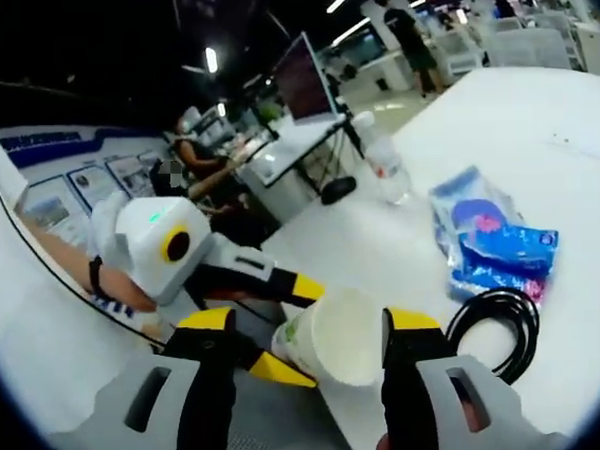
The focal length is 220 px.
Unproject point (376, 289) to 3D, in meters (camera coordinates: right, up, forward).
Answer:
(0.105, -0.091, 0.292)

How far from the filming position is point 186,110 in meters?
3.74

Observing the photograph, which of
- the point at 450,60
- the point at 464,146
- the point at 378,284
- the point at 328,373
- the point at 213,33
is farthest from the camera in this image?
the point at 213,33

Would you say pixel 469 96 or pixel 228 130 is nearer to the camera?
pixel 469 96

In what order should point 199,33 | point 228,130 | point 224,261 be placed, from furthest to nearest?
1. point 228,130
2. point 199,33
3. point 224,261

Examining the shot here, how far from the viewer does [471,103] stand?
1.490ft

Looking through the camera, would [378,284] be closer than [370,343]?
No

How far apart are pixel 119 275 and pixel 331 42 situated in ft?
17.16

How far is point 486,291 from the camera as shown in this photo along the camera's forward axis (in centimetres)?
16.7

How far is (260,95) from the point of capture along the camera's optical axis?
12.623ft

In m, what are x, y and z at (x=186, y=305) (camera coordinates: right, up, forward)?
(-0.086, -0.063, 0.148)

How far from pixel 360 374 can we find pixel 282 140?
742 mm

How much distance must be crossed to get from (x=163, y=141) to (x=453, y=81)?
514.8 centimetres

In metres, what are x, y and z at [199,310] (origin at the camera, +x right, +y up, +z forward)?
(-0.077, -0.067, 0.151)

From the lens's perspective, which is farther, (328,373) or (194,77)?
(194,77)

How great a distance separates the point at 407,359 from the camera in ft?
0.20

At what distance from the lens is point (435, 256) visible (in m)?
0.26

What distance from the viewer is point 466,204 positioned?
26.5 cm

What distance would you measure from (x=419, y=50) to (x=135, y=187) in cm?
413.8

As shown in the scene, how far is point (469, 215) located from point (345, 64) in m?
4.89

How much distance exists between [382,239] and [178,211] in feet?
1.02

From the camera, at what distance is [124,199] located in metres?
0.13

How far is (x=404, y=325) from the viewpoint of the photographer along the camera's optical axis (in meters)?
0.08
